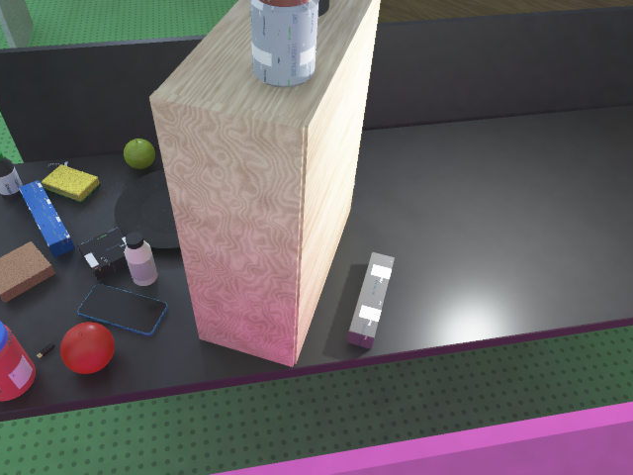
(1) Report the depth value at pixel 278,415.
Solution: 69.4 inches from the camera.
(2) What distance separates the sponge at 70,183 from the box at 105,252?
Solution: 9.2 inches
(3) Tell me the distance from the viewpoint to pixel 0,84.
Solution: About 47.5 inches.
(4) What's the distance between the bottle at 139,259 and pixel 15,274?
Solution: They're about 9.7 inches apart.
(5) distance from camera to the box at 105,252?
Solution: About 38.7 inches from the camera.
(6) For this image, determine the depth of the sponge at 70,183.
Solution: It's about 43.8 inches away.
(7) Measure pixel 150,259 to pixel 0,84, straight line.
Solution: About 26.0 inches.
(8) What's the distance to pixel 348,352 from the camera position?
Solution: Somewhere near 35.6 inches.
